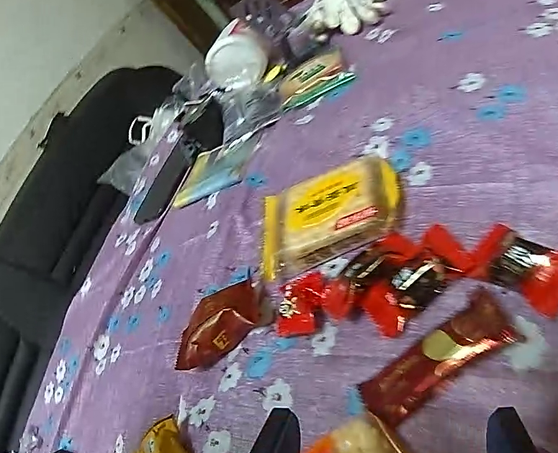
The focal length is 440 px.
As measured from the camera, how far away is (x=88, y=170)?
1378 millimetres

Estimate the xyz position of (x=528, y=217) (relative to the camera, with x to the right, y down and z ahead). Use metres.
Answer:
(0.135, -0.009, 0.215)

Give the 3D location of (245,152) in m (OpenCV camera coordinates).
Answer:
(-0.037, -0.080, 0.472)

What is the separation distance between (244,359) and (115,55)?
175.6cm

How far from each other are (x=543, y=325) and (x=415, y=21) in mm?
394

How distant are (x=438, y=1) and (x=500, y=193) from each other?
0.332 meters

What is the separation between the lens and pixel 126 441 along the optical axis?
0.328 meters

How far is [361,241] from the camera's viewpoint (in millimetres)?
276

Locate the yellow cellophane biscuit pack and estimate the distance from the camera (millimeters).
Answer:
[331, 213], 289 millimeters

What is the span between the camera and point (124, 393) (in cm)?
37.0

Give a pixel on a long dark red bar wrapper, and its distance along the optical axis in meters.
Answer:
[439, 364], 0.186 meters

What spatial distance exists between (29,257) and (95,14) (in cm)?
104.7

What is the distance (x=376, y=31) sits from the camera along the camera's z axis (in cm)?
48.9

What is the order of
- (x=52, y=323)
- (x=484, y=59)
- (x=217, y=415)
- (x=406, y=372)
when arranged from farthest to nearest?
(x=52, y=323)
(x=484, y=59)
(x=217, y=415)
(x=406, y=372)

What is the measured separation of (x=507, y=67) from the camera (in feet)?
1.011

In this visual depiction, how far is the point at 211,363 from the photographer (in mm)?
302

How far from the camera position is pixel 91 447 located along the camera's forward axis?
1.187ft

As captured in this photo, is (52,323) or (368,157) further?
(52,323)

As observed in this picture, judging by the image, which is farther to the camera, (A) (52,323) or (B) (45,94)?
(B) (45,94)
